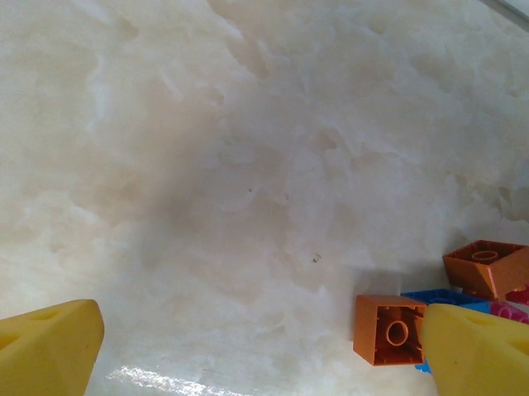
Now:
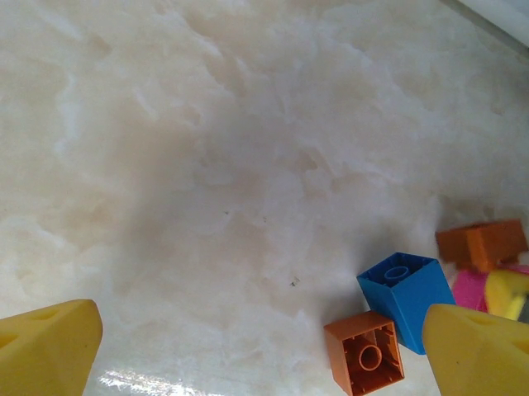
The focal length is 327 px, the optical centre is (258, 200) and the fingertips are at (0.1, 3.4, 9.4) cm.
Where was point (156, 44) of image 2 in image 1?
[181, 27]
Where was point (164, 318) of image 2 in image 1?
[190, 292]
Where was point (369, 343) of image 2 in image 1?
[398, 319]
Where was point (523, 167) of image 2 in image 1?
out of view
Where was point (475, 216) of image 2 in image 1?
[491, 196]
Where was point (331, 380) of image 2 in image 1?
[352, 353]
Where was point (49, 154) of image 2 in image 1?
[81, 132]
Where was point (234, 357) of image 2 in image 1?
[258, 331]
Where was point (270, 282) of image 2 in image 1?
[293, 258]
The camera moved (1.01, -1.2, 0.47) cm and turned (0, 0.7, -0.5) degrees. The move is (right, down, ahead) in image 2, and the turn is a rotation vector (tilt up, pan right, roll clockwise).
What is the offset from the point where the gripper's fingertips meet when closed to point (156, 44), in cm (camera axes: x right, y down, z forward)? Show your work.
In image 1: (181, 27)
Lens distortion: small
With the camera's turn undone = (181, 27) rotated by (0, -0.7, 0.5) degrees = (178, 26)
Disparity in x = 178 - 156 = 22 px
Pixels from centre = 178 - 258 = -80 px
Depth = (focal length * move right - pixels from centre * move ahead) / disparity = (327 * 1.01 - (-80) * 0.47) / 22 = (330.27 - (-37.6)) / 22 = 367.87 / 22 = 16.7 cm
Right of the camera ~ -5.3 cm
Down from the camera ~ -8.1 cm
Offset = (right, down, depth) - fingertips = (-5.3, -8.1, 16.7) - (0.1, 3.4, 9.4) = (-5.4, -11.5, 7.3) cm
Would closing now pinch that exact spot? no
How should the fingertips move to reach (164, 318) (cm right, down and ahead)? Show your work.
In image 1: (190, 292)
Lens distortion: small
With the camera's turn undone = (190, 292) rotated by (0, -0.7, 0.5) degrees = (185, 292)
Disparity in y = 292 - 318 = -26 px
Pixels from centre = 292 - 200 = 92 px
Depth = (focal length * move down - pixels from centre * move ahead) / disparity = (327 * (-1.2) - 92 * 0.47) / (-26) = (-392.4 - 43.24) / (-26) = -435.64 / (-26) = 16.8 cm
Right of the camera = (x - centre x) * depth / focal length = (164 - 258) * 16.8 / 327 = -4.8 cm
Down from the camera = (y - centre y) * depth / focal length = (318 - 200) * 16.8 / 327 = 6.1 cm
Offset = (right, down, depth) - fingertips = (-4.8, 6.1, 16.8) - (0.1, 3.4, 9.4) = (-4.9, 2.7, 7.4) cm
Would closing now pinch that exact spot? no
